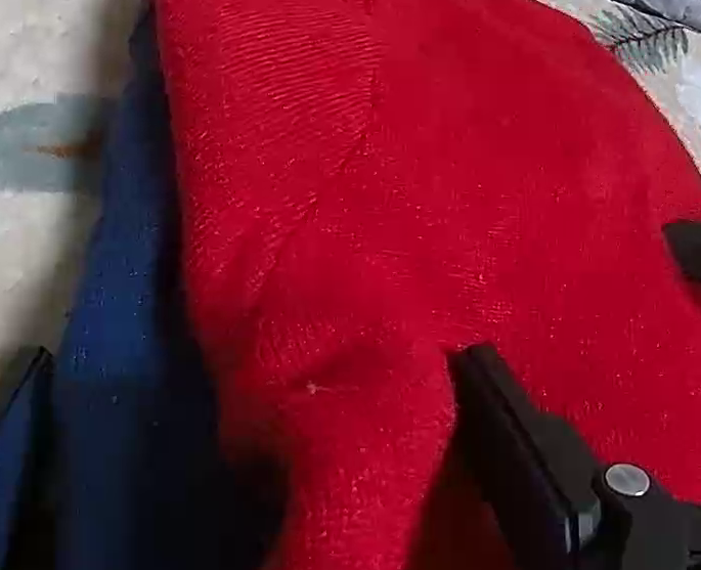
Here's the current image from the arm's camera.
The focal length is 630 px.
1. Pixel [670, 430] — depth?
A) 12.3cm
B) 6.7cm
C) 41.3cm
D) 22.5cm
A) 12.3cm
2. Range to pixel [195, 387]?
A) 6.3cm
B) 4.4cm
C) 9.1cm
C) 9.1cm
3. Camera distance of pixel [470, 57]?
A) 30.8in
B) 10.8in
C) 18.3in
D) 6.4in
D) 6.4in
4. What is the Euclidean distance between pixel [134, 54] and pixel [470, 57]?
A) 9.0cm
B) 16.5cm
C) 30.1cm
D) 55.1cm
A) 9.0cm
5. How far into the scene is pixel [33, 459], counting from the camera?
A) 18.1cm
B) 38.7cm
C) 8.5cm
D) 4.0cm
C) 8.5cm
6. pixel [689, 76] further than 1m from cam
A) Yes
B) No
B) No
